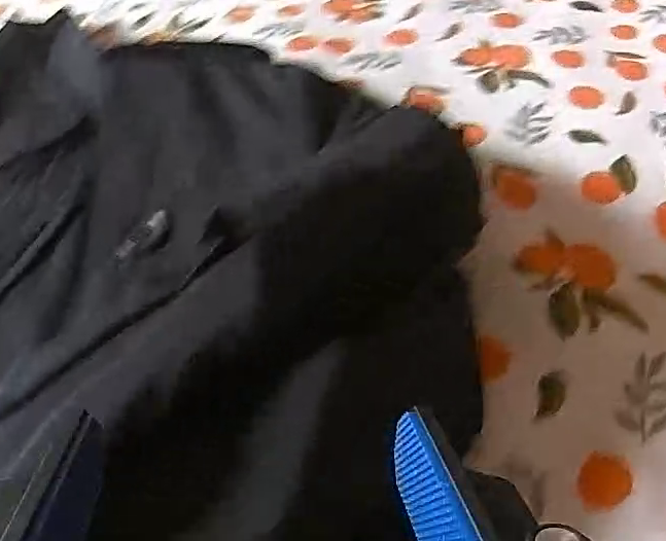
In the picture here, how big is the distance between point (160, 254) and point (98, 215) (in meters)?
0.053

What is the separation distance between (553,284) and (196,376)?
0.521 ft

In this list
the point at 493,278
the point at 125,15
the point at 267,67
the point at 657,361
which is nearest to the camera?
the point at 657,361

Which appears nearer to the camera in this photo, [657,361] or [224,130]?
[657,361]

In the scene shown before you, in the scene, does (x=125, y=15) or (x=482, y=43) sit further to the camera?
(x=125, y=15)

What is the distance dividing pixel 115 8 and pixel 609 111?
16.02 inches

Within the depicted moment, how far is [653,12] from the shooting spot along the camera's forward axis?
0.369m

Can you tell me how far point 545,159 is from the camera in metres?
0.309

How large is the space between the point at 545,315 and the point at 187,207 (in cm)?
16.9

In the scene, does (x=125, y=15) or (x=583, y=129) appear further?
(x=125, y=15)

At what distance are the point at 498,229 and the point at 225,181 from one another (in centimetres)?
12.9

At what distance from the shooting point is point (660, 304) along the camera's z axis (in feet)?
0.807

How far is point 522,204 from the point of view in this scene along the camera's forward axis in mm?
291

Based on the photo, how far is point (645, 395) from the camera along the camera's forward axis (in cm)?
22.3

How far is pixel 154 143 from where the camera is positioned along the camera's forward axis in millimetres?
324

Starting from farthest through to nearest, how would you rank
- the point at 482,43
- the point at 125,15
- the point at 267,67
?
the point at 125,15
the point at 482,43
the point at 267,67

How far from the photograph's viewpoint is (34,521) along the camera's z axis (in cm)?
8.0

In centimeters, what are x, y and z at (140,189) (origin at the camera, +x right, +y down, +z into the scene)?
(-9.7, -4.1, 30.9)

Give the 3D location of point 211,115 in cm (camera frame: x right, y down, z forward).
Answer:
(-6.4, -8.3, 32.6)

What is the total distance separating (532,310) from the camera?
0.830 ft

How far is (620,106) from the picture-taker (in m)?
0.325

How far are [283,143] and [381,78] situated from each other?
104mm

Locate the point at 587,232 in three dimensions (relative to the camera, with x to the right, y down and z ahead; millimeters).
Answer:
(118, -17, 276)
